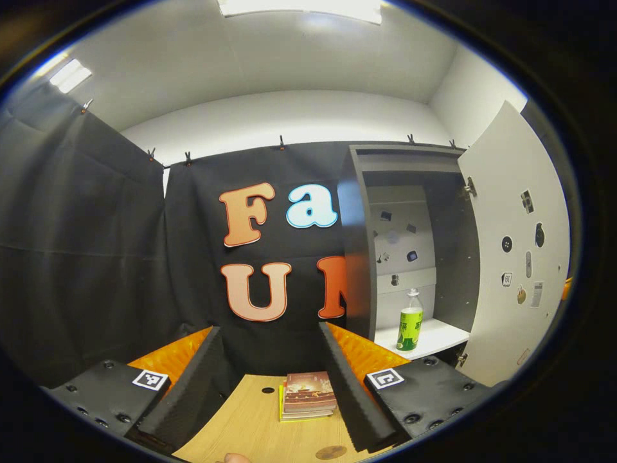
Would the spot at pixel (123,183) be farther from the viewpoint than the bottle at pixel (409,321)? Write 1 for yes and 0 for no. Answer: 1
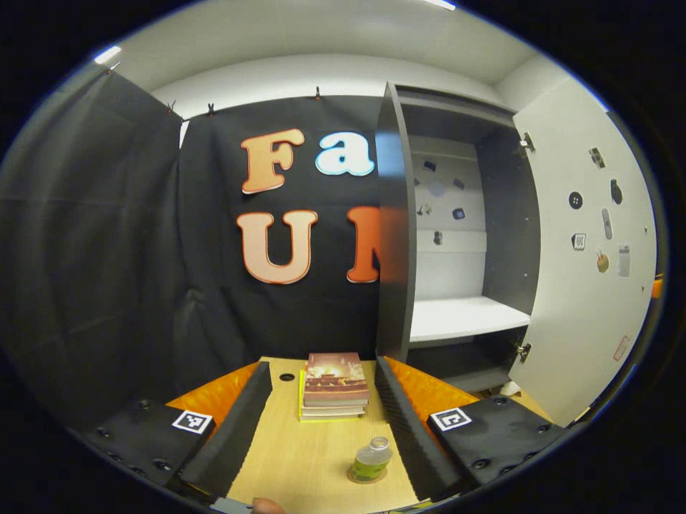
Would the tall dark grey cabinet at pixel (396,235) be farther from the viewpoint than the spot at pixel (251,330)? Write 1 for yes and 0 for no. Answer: 0
